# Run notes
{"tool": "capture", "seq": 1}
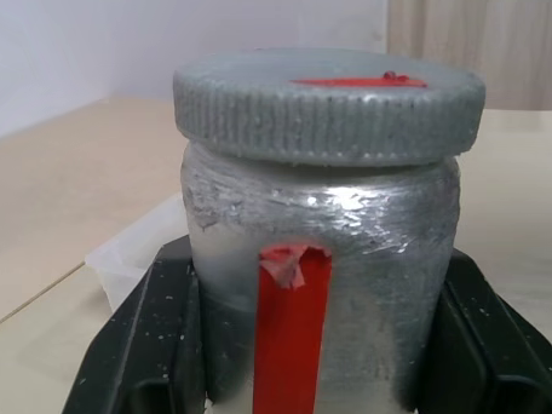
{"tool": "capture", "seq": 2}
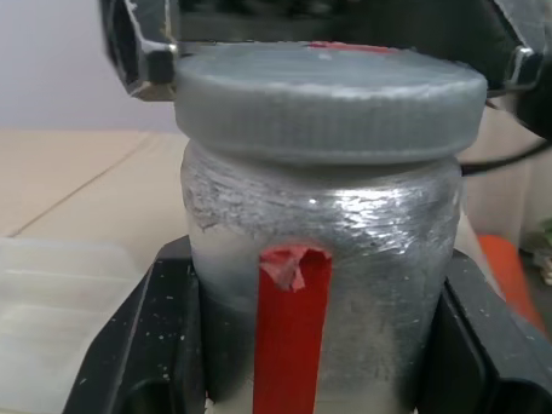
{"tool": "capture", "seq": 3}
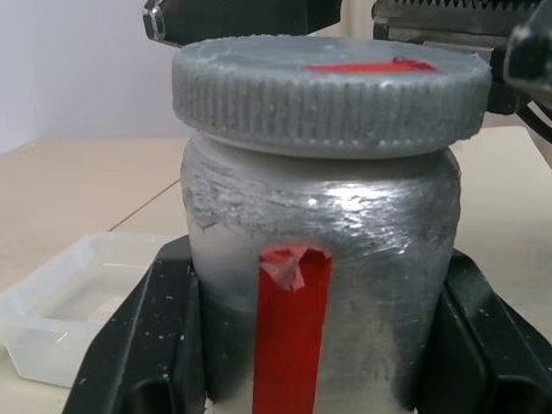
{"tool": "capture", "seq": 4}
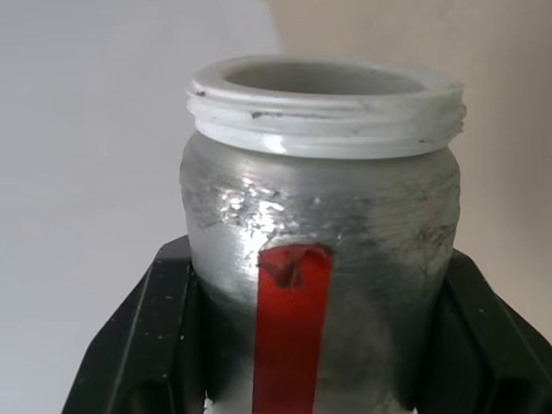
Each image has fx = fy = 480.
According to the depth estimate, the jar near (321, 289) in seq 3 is 6 centimeters from the camera.
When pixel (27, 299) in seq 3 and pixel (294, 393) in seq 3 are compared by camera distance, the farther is pixel (27, 299) in seq 3.
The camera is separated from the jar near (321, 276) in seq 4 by 6 centimeters.
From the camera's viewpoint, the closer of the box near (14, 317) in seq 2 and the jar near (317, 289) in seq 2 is the jar.
